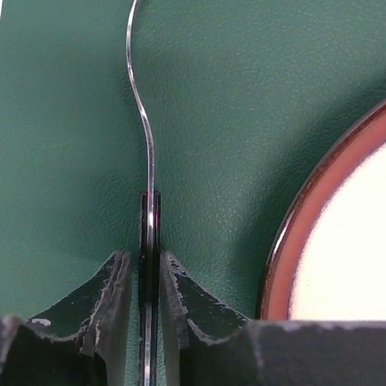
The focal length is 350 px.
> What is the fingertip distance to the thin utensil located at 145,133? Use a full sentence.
From the end effector fingertips to the thin utensil located at 145,133 it is 5.3 cm.
